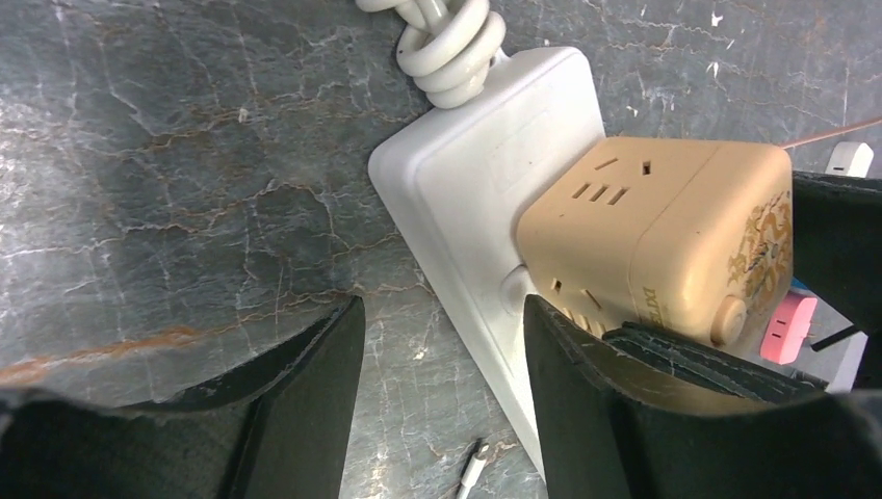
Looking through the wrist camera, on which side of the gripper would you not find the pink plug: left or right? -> left
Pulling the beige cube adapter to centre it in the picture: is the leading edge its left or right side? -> left
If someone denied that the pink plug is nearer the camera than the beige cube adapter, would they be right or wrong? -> right
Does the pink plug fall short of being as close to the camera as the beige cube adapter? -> yes
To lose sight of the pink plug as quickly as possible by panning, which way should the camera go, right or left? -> left
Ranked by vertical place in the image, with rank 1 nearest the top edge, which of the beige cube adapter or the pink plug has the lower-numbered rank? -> the beige cube adapter
